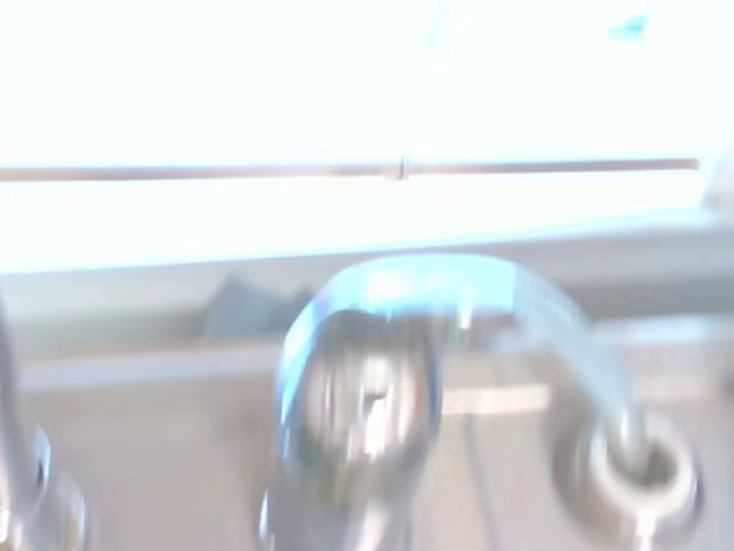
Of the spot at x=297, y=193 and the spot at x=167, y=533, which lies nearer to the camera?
The spot at x=167, y=533
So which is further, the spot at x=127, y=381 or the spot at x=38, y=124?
The spot at x=38, y=124
